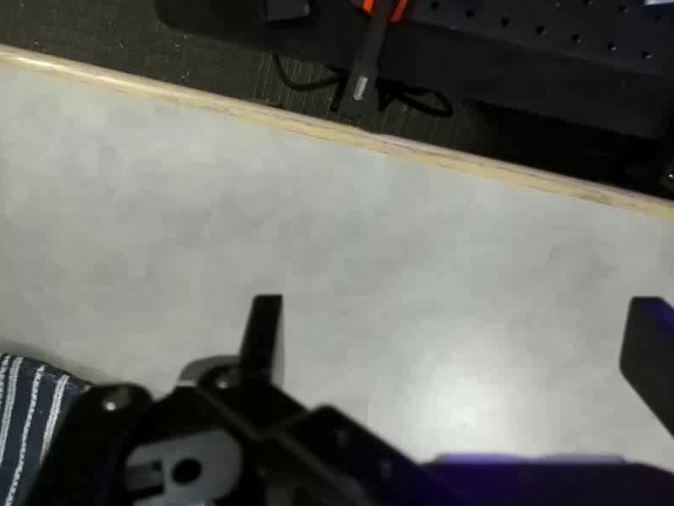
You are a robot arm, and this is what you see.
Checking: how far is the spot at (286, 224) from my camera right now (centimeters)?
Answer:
47.5
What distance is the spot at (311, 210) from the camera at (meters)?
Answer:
0.471
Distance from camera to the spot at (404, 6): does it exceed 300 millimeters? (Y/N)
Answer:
Y
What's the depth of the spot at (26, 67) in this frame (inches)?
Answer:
17.9
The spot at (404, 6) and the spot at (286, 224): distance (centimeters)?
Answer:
17.8
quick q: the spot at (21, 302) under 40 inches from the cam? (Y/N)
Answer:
Y
